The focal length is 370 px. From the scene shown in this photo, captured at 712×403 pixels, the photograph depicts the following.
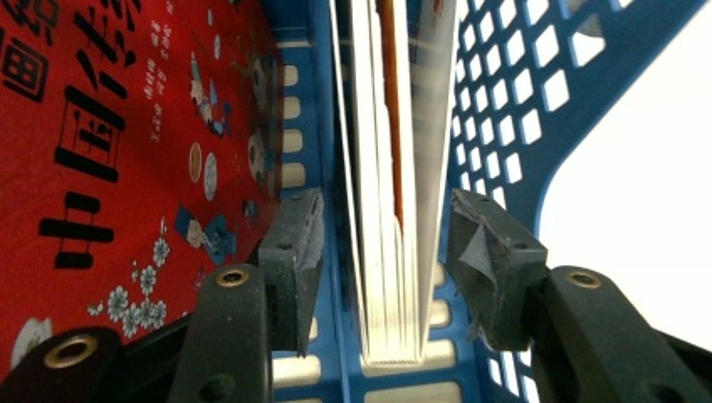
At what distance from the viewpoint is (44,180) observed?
63 millimetres

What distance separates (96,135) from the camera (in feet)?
0.25

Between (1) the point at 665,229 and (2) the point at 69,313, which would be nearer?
(2) the point at 69,313

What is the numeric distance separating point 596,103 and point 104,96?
131mm

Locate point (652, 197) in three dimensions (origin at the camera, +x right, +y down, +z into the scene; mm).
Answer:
(207, -3, 252)

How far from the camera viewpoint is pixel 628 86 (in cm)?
9.8

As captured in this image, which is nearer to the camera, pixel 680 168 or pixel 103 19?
pixel 103 19

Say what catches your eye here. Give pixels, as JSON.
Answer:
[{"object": "thin book", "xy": [390, 209]}]

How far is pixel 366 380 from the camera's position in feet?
0.71

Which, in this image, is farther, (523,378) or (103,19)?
(523,378)

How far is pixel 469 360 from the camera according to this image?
0.721 feet

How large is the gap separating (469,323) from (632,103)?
0.671ft

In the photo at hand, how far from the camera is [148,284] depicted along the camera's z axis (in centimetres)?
9.3

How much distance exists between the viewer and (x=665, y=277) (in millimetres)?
241

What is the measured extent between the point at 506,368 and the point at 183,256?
16.1cm

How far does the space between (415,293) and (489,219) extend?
0.134ft

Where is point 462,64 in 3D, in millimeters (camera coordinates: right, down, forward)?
(59, -75, 200)

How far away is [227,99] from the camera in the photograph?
5.81 inches
